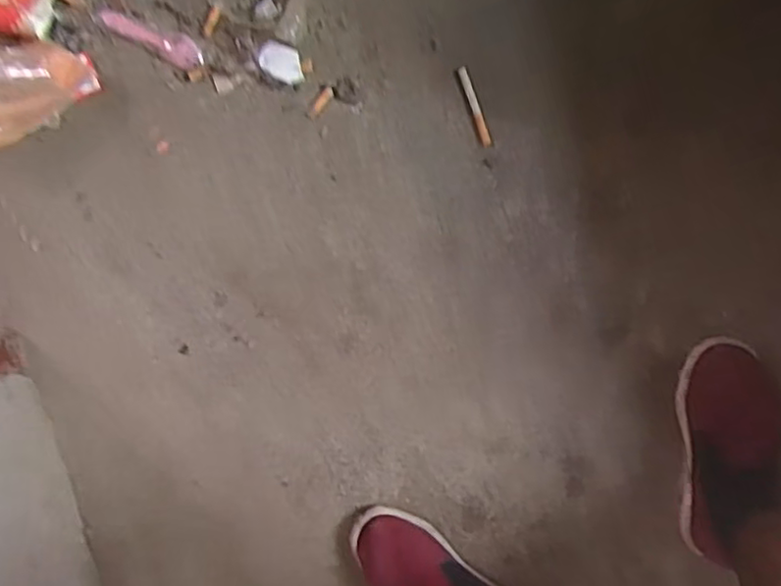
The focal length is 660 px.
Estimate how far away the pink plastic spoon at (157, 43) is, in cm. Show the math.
Edges: (101, 10), (203, 65)
Real size across the view: about 12.1 cm
Apparent size = sqrt((203 - 101)^2 + (65 - 10)^2) = 116 px
Depth = focal length * real size / apparent size = 660 * 12.1 / 116 = 68.8 cm
